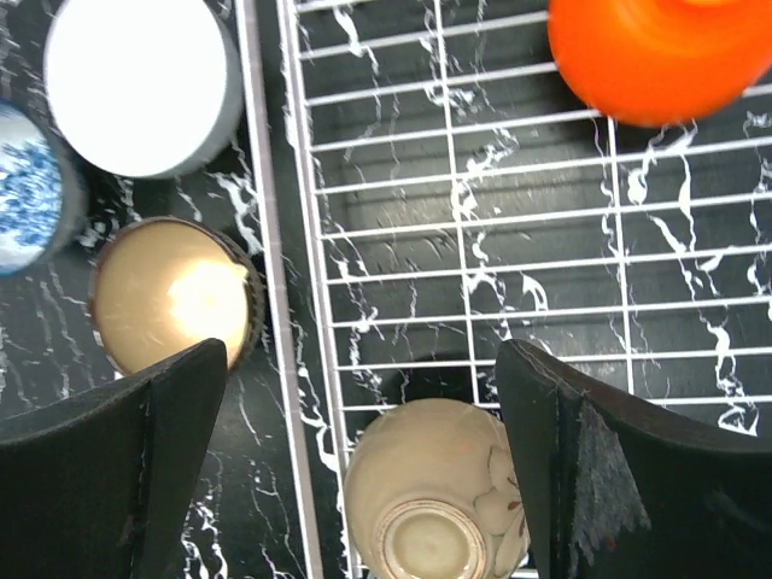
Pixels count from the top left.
the blue-and-white bowl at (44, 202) sideways distance from gripper: 24.8 centimeters left
fingers to the blue-and-white bowl forward along the tool axis: 20.1 centimeters
